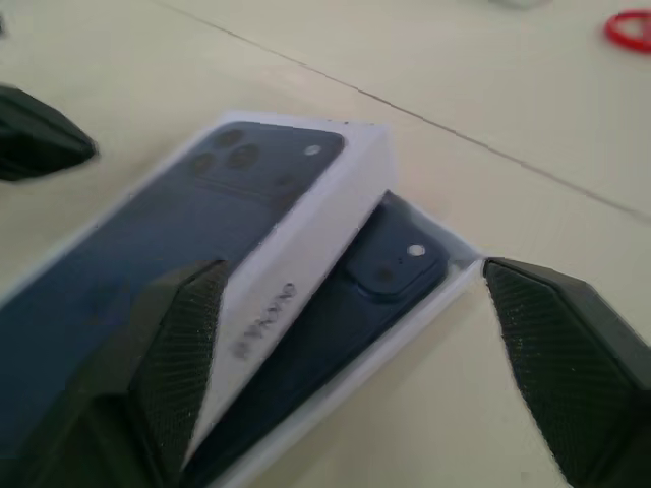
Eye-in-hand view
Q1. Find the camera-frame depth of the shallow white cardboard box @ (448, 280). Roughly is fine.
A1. 17 cm

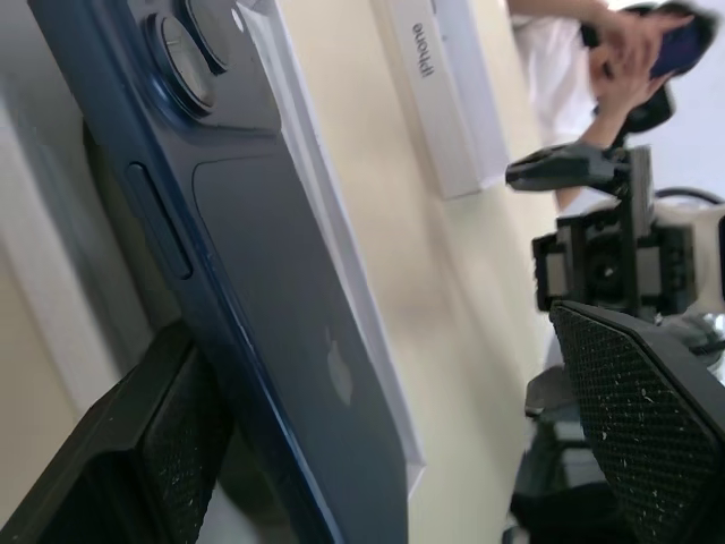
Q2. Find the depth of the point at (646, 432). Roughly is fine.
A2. 7 cm

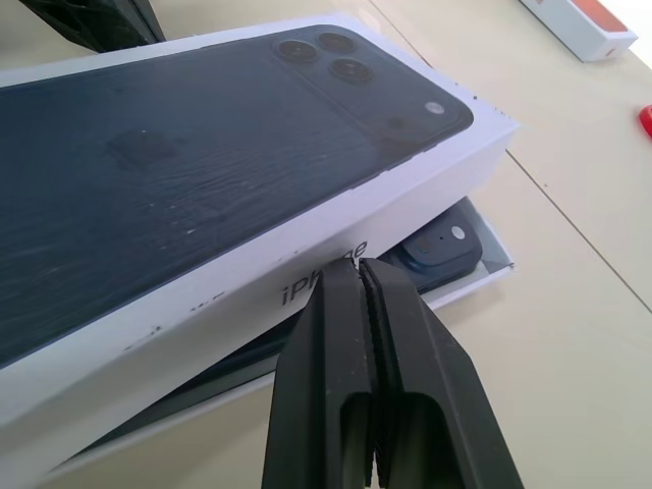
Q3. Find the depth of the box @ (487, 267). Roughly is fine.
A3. 17 cm

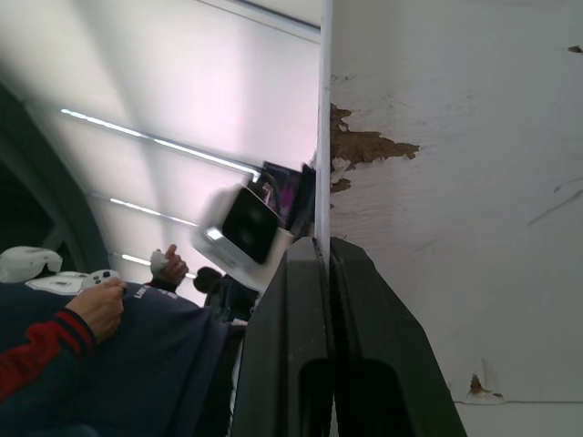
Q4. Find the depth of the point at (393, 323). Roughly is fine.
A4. 7 cm

